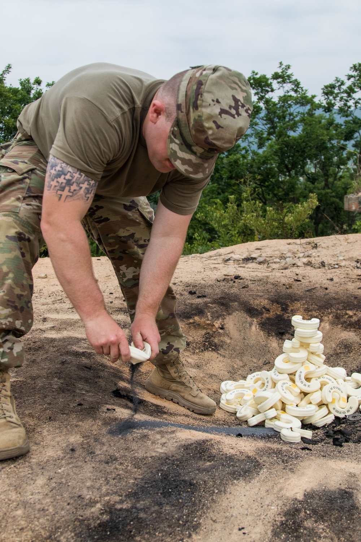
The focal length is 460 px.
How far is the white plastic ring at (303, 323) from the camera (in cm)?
287.5
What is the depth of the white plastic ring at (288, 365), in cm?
287.3
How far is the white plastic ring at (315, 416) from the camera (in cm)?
276.0
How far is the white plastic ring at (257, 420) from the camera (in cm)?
276.4
